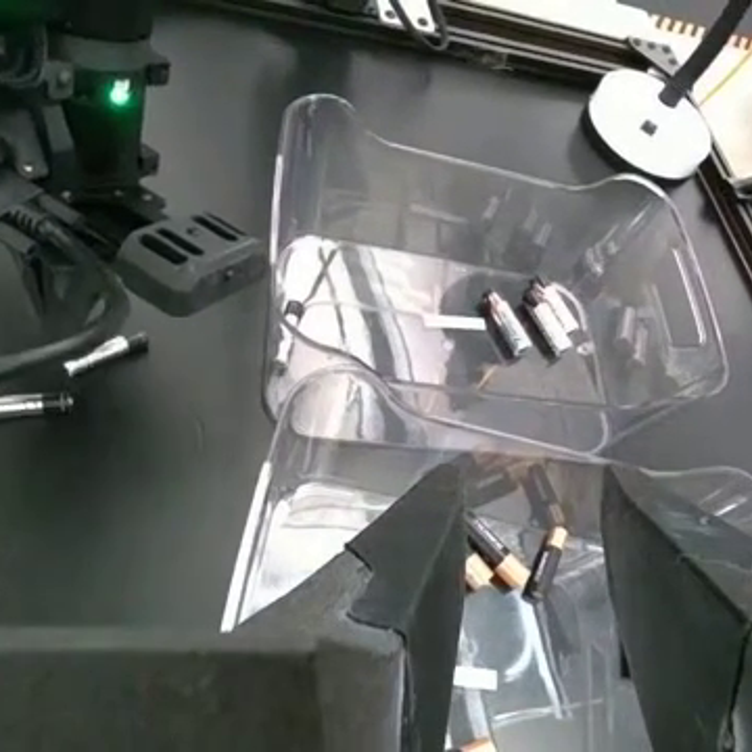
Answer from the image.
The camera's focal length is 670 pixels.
Which way, left or right, should the view swing so the shot moves off the silver battery at (21, 406) and onto the copper-tipped battery at (550, 552)?
right
If the copper-tipped battery at (550, 552) were moved slightly leftward in the frame, would it get farther from the silver battery at (21, 406) in the image?
no
